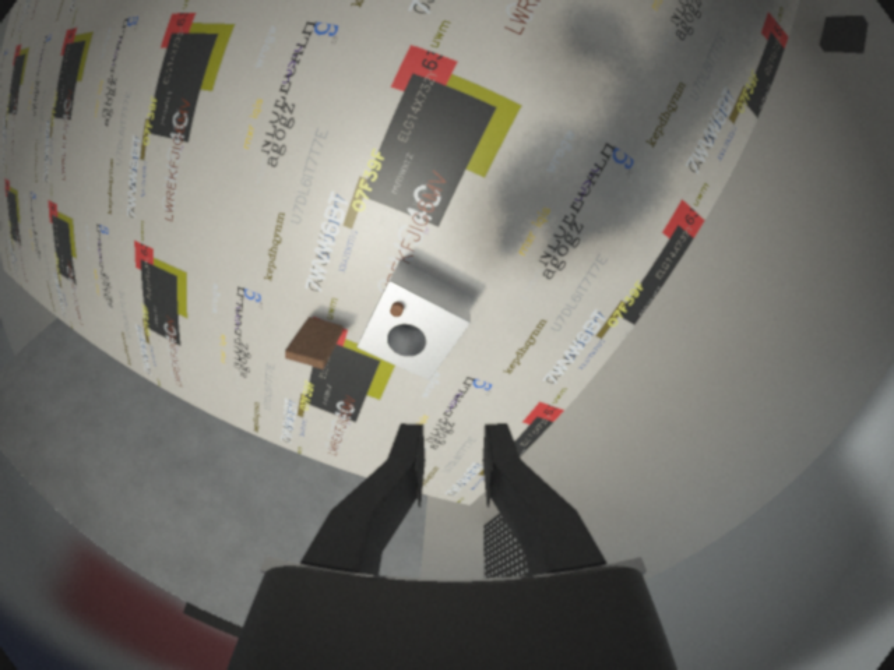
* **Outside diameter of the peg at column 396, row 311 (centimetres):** 1.0 centimeters
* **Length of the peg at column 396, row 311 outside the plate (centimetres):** 0.6 centimeters
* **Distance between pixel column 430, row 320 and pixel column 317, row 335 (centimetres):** 10.5 centimeters
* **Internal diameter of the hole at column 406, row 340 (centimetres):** 3.1 centimeters
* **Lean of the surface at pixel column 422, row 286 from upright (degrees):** 0°
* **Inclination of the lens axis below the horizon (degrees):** 57°
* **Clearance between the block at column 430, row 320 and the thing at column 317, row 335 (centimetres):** 2.7 centimeters
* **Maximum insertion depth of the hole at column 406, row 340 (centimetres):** 3.9 centimeters
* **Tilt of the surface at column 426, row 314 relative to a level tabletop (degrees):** 0°
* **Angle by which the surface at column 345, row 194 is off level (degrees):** 0°
